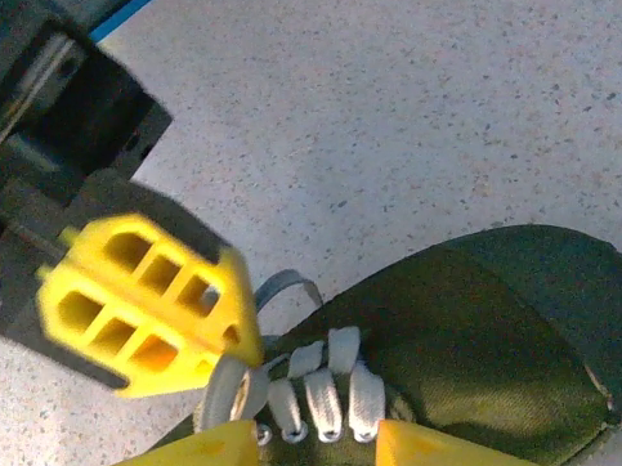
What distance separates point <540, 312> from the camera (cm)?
17.0 centimeters

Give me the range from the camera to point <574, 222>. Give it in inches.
8.7 inches

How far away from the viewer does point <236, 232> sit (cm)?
31.2 centimeters

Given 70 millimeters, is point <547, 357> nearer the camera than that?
no

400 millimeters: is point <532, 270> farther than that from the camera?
no

